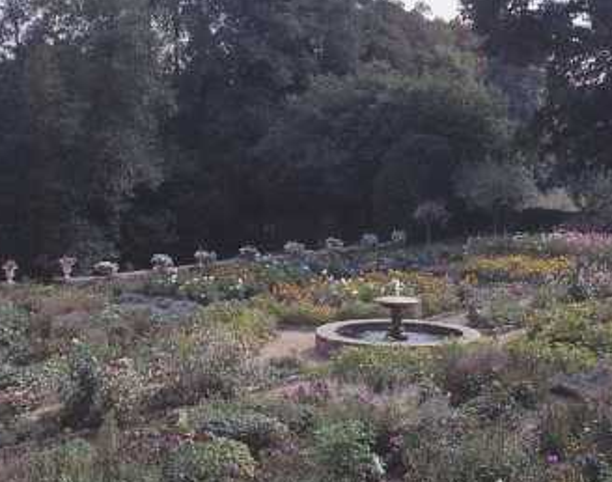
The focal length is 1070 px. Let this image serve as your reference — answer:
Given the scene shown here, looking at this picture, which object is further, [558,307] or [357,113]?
[357,113]

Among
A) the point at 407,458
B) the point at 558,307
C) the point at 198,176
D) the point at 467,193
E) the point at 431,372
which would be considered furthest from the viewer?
the point at 198,176

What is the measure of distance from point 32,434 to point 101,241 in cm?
1859

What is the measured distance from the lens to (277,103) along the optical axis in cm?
3514

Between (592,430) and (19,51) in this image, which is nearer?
(592,430)

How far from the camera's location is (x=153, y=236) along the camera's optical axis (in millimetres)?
31629

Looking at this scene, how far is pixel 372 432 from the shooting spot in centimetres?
879

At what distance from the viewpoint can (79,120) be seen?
1065 inches

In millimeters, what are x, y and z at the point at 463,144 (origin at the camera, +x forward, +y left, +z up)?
(29251, -4312, 2631)

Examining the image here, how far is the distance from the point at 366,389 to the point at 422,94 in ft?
65.5

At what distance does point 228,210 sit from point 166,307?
17.3 metres

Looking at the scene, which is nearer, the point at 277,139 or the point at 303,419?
the point at 303,419

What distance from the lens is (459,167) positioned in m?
28.6

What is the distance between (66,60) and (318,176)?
813 cm

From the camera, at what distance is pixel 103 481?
7487 mm

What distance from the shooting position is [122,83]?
27806 millimetres

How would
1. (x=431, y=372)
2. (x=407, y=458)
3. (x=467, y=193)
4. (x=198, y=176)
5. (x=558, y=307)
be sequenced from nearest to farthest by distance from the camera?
(x=407, y=458), (x=431, y=372), (x=558, y=307), (x=467, y=193), (x=198, y=176)

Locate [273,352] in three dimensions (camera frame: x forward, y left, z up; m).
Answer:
(14.07, 0.42, -1.43)

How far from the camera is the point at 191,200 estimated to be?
3338 cm

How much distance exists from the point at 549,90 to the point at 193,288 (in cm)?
1745

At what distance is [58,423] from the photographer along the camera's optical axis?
10.0m

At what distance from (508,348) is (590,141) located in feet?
70.5

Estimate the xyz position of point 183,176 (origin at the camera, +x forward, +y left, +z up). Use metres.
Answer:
(33.26, 3.79, 2.00)
